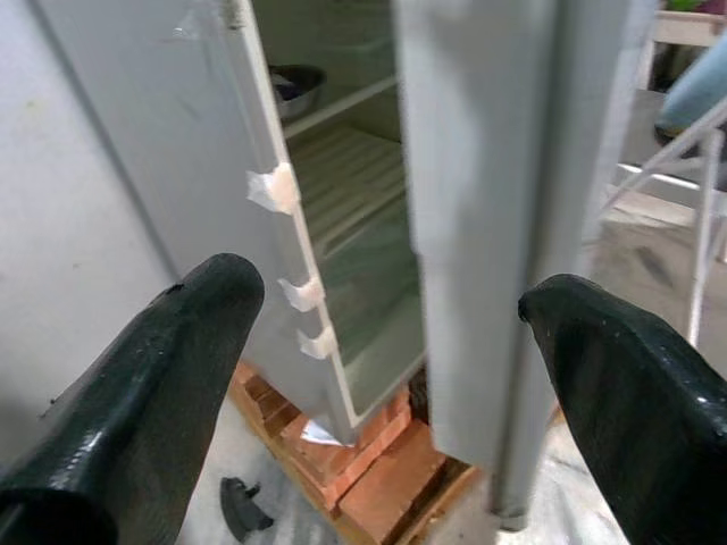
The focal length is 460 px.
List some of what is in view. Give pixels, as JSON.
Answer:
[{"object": "dark metal bowl", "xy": [301, 83]}]

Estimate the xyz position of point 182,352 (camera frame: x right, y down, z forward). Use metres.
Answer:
(-0.027, 0.013, 0.069)

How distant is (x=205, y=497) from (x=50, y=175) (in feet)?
2.019

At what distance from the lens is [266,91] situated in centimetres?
35.7

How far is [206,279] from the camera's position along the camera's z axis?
0.088m

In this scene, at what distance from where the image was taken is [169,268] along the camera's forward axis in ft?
2.903

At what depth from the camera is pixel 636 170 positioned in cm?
82.0

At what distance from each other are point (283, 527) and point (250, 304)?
834 mm

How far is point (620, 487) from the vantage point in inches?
2.82

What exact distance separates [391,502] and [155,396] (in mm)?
776

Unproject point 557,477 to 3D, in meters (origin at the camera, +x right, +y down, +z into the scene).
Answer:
(0.341, 0.367, 0.805)

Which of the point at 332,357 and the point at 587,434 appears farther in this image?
the point at 332,357

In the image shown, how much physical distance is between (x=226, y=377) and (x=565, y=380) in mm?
66

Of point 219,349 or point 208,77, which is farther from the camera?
point 208,77

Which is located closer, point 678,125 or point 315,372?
point 315,372

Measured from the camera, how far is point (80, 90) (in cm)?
67.2

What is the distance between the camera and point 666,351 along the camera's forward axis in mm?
65

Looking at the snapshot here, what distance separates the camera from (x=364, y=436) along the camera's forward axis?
2.429 ft
